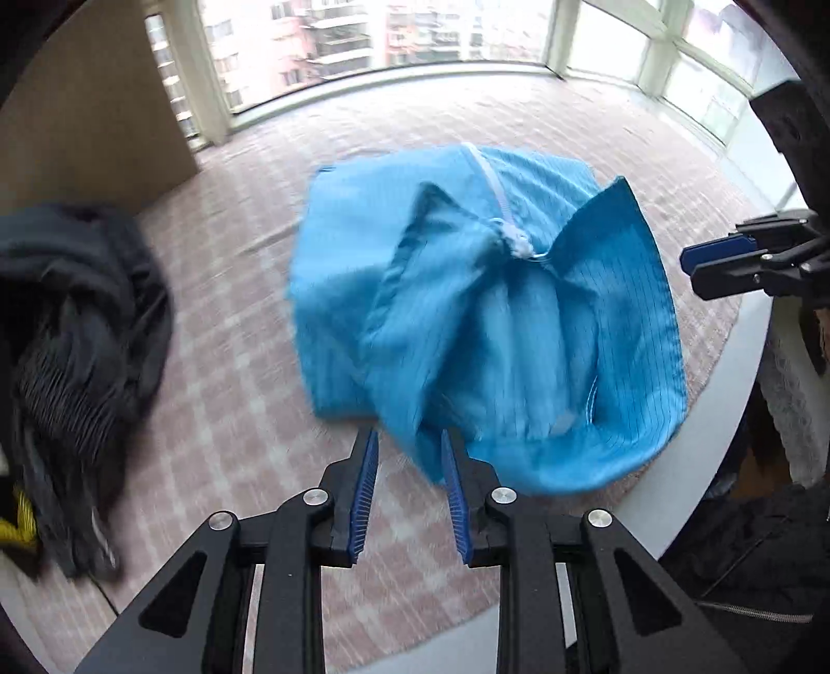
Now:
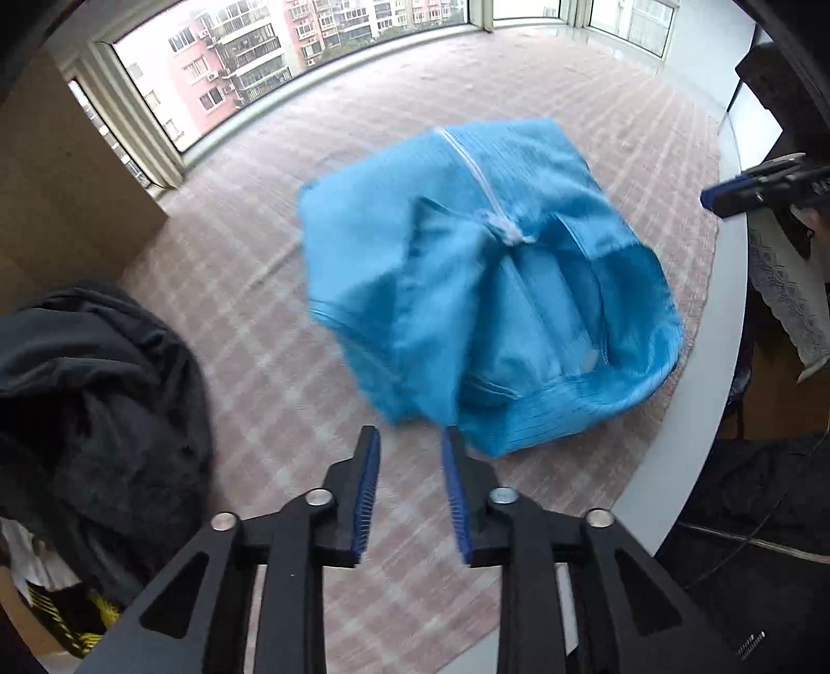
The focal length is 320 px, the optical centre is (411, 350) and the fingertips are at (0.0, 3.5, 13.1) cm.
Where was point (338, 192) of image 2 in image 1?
[350, 180]
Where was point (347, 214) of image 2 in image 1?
[353, 204]
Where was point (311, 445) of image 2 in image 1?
[240, 413]
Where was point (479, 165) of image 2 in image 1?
[499, 180]
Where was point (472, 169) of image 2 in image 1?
[491, 182]
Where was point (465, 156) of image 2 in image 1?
[487, 170]
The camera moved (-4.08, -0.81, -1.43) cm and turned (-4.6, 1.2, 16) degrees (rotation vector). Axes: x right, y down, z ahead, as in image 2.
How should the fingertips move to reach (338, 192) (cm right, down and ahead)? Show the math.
Same point in image 1: (350, 180)
Lens distortion: too large to triangulate
Estimated depth ≈ 23.2 cm
Right of the camera ≈ -6.0 cm
Down from the camera ≈ -12.9 cm
Offset = (right, down, depth) - fingertips = (-6.0, -12.9, 23.2) - (0.0, 3.5, 13.1) = (-6.0, -16.4, 10.1) cm
Between the fingers? no
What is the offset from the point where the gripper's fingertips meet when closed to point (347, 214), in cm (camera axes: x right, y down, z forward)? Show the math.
Same point in image 1: (353, 204)
Lens distortion: too large to triangulate
Estimated depth ≈ 22.1 cm
Right of the camera ≈ -4.8 cm
Down from the camera ≈ -10.2 cm
Offset = (right, down, depth) - fingertips = (-4.8, -10.2, 22.1) - (0.0, 3.5, 13.1) = (-4.8, -13.7, 9.0) cm
Between the fingers? no
